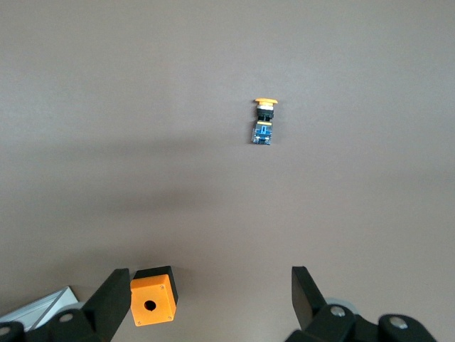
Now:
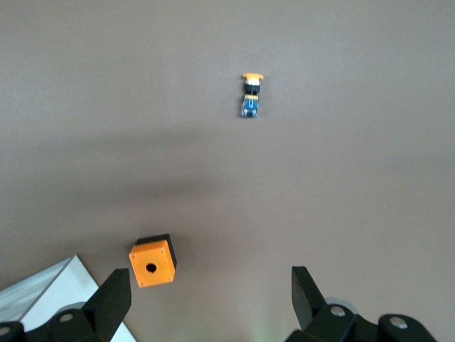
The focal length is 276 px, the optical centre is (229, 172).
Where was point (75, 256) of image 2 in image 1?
[67, 289]
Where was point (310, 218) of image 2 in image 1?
[324, 252]
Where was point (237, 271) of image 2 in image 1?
[244, 308]
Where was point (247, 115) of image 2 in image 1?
[259, 141]
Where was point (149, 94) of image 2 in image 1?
[155, 117]
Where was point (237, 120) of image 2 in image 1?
[249, 146]
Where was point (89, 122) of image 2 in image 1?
[90, 145]
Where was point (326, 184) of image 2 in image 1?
[342, 217]
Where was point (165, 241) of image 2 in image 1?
[166, 276]
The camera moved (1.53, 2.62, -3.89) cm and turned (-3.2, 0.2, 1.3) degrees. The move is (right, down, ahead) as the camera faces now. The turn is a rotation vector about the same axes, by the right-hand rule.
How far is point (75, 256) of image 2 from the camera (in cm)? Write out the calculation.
In image 1: (67, 289)
Lens distortion: small
Corrected for the turn = (67, 289) rotated by (3.2, -0.2, -1.3) degrees = (72, 275)
Shift in y = 275 - 256 = 19 px
Pixels from centre = 275 - 172 = 103 px
Depth = (focal length × move down - pixels from centre × move ahead) / shift = (276 × 2.62 - 103 × (-3.89)) / 19 = (723.12 - (-400.67)) / 19 = 1123.79 / 19 = 59.1 cm
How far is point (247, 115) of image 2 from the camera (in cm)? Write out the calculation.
In image 1: (259, 141)
Lens distortion: small
Corrected for the turn = (259, 141) rotated by (3.2, -0.2, -1.3) degrees = (257, 125)
Shift in x = 257 - 247 = 10 px
Pixels from centre = 257 - 229 = 28 px
Depth = (focal length × move right - pixels from centre × move ahead) / shift = (276 × 1.53 - 28 × (-3.89)) / 10 = (422.28 - (-108.92)) / 10 = 531.2 / 10 = 53.1 cm
